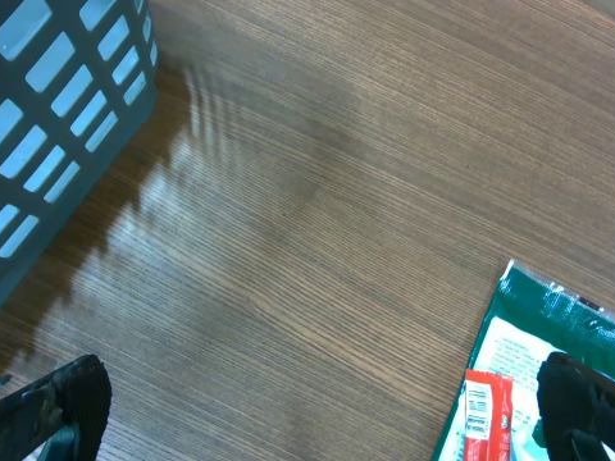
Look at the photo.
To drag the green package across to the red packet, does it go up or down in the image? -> Down
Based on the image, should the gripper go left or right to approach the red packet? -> Right
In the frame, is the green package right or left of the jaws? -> Right
